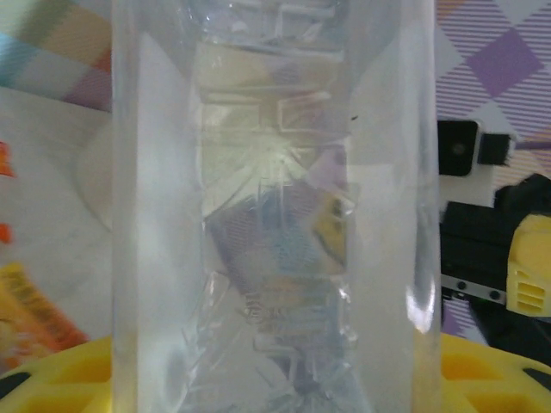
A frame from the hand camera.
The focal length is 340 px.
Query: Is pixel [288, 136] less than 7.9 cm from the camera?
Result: no
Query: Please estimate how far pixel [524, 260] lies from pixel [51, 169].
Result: 54.9 cm
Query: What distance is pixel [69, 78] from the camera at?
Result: 55.8 cm
